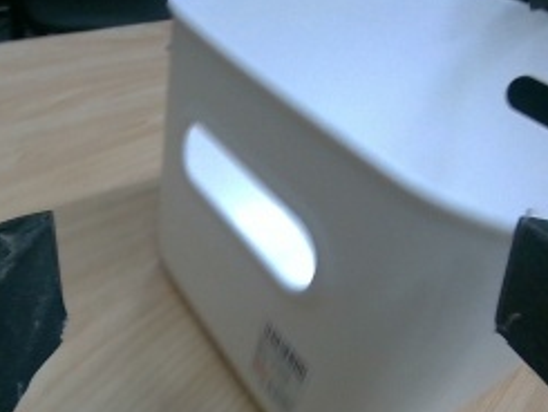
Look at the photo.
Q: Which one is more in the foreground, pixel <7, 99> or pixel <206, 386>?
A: Pixel <206, 386>
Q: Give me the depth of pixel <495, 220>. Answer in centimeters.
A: Approx. 10.6 centimetres
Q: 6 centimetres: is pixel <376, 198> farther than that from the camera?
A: Yes
